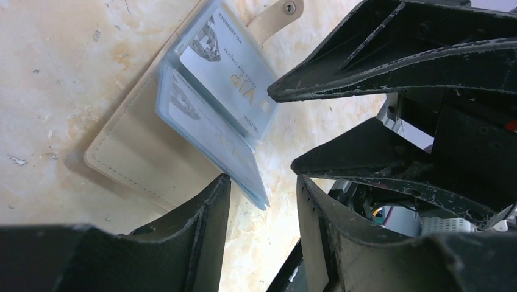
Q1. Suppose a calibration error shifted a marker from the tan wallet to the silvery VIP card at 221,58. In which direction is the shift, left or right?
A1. right

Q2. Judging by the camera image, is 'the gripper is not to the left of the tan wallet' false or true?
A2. true

